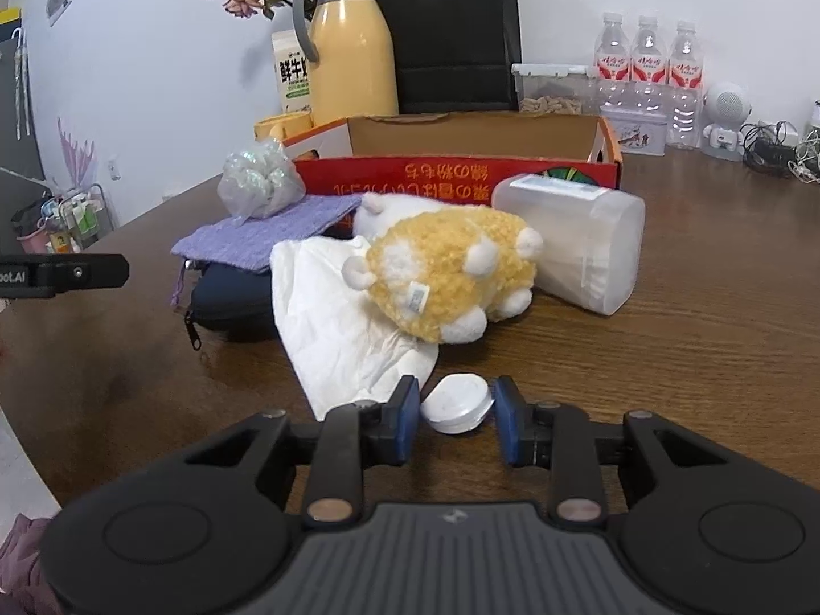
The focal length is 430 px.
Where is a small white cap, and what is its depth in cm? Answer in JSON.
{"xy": [457, 403], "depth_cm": 14.9}
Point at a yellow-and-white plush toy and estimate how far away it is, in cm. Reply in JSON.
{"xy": [450, 268], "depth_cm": 16.9}
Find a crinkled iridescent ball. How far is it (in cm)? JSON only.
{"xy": [259, 185], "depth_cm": 26.5}
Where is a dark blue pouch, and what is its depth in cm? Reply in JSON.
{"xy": [228, 299], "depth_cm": 20.8}
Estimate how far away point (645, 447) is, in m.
0.075
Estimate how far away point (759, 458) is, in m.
0.136
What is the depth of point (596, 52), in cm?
61.2
